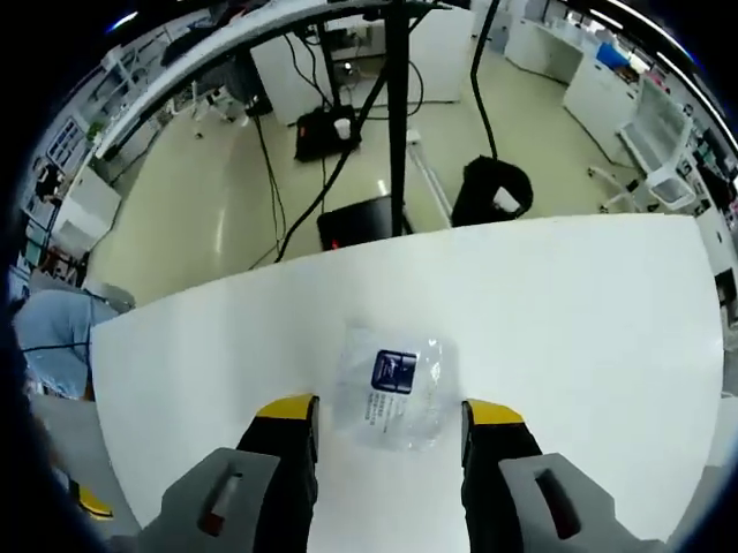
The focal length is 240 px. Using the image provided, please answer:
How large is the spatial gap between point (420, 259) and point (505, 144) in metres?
1.53

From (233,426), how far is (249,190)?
1.36 m

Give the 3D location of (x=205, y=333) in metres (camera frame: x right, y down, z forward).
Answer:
(-0.121, 0.030, 0.130)

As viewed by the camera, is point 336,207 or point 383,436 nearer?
point 383,436

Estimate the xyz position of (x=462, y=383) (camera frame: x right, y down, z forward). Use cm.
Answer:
(4.2, 5.1, 12.1)

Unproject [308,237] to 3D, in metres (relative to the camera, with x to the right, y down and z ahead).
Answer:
(-0.336, -0.224, 1.015)

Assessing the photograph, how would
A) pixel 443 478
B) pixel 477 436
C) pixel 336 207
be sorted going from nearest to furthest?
pixel 477 436 → pixel 443 478 → pixel 336 207

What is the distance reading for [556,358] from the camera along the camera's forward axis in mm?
122

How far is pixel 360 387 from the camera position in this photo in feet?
0.40

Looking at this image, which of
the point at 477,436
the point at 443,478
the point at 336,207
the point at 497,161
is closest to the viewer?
the point at 477,436

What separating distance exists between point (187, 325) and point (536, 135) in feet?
6.46

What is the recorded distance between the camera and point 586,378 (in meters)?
0.12

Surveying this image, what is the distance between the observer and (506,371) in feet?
0.40

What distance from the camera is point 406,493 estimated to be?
102 millimetres

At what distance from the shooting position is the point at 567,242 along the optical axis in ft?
0.47

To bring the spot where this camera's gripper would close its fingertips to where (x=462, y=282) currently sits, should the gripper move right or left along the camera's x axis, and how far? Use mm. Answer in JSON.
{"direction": "right", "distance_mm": 34}

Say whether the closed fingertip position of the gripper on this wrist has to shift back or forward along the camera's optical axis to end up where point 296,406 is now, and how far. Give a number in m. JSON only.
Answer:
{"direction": "back", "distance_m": 0.037}

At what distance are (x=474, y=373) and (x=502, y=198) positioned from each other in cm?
86.8

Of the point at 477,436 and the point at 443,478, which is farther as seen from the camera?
the point at 443,478

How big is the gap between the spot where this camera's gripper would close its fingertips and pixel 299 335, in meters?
0.07

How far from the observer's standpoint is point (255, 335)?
130 mm

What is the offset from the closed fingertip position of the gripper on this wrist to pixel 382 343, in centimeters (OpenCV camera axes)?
(-1.3, -2.6, 0.1)

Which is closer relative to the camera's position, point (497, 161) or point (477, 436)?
point (477, 436)

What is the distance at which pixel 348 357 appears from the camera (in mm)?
126

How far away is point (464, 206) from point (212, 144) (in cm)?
189.5

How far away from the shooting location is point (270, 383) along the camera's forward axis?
0.12 m

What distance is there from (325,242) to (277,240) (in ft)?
0.89
